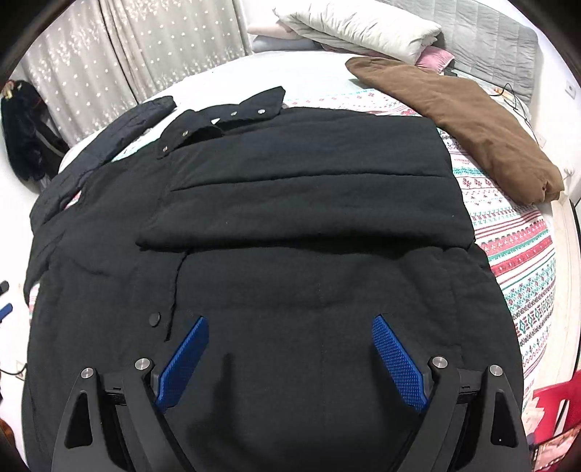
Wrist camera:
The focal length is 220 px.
farther of the spot at (344, 434) and the spot at (166, 220)	The spot at (166, 220)
range the spot at (229, 142) to the spot at (401, 122)	22.4 centimetres
the spot at (316, 134) depth (from camera)	24.1 centimetres
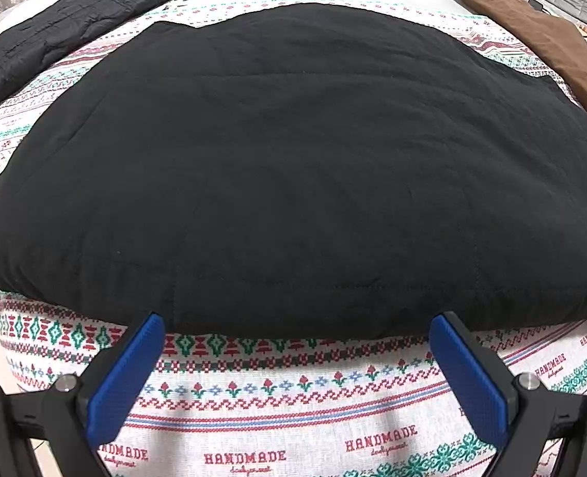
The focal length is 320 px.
farther of the spot at (460, 30) and the spot at (456, 243)	The spot at (460, 30)
range the spot at (383, 414) to the spot at (456, 243)	10.4 centimetres
the spot at (383, 414) depth (from camera)	15.8 centimetres
